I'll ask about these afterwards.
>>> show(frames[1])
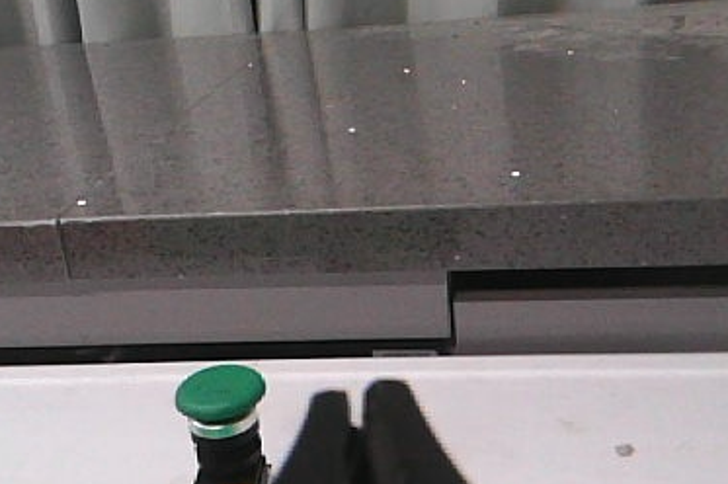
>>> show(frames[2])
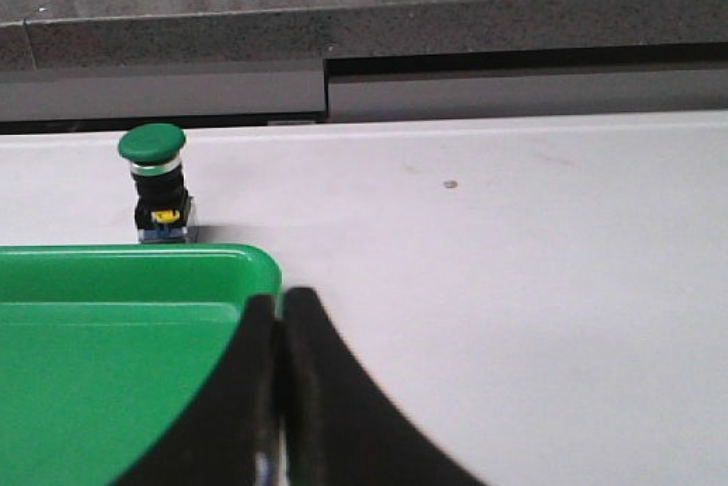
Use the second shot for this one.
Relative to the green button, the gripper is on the right.
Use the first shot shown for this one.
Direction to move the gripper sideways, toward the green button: left.
